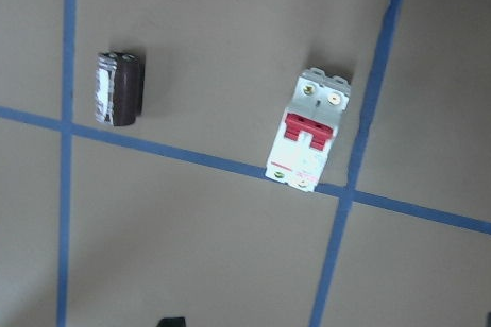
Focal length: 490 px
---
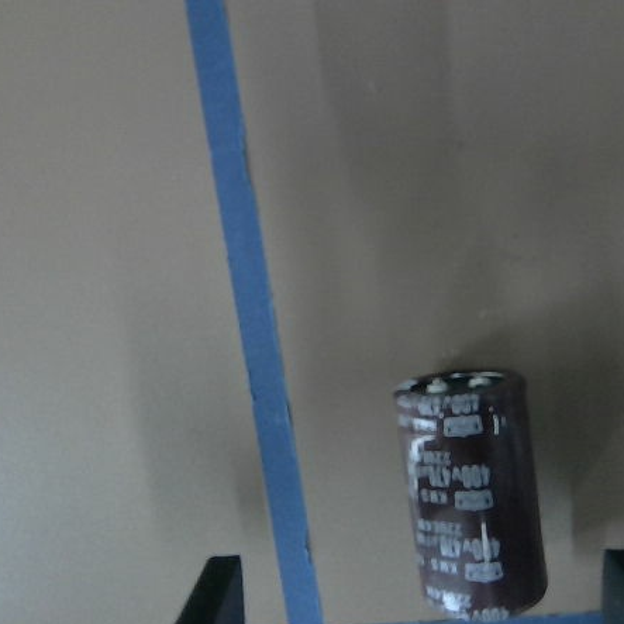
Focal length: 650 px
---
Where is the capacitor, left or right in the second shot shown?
right
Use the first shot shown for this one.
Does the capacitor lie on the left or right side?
left
